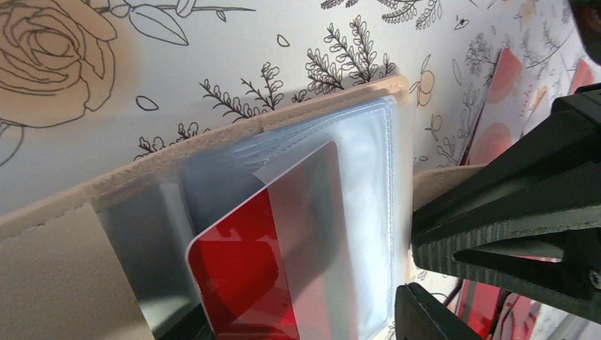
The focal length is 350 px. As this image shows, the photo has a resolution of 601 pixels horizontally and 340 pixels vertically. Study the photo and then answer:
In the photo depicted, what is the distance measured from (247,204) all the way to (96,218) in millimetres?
31

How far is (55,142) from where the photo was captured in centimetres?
6.7

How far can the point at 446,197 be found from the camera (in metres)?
0.140

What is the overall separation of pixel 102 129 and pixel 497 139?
0.182 metres

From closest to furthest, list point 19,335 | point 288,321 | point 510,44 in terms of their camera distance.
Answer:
point 19,335, point 288,321, point 510,44

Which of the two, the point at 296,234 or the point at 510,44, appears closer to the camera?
the point at 296,234

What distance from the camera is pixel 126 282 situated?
79mm

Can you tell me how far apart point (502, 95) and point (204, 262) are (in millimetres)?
169

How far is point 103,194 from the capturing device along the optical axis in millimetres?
72

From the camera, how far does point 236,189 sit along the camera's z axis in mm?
85

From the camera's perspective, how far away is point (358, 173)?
108 mm

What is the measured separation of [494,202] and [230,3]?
0.110 meters

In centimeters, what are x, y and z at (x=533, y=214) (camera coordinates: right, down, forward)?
(7.8, 1.5, 11.2)

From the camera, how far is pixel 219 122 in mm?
86

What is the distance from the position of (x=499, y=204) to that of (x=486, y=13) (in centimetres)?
8.4

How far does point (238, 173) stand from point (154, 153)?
0.020 metres

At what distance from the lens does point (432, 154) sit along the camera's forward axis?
14.8 centimetres

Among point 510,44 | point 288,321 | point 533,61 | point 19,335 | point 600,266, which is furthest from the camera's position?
point 533,61

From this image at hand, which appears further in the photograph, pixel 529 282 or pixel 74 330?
pixel 529 282

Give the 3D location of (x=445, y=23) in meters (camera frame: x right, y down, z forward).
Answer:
(0.056, -0.056, 0.131)

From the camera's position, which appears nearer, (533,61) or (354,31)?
(354,31)

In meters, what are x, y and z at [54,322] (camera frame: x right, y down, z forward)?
(-0.050, 0.031, 0.072)

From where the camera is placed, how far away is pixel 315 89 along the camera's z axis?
0.331ft
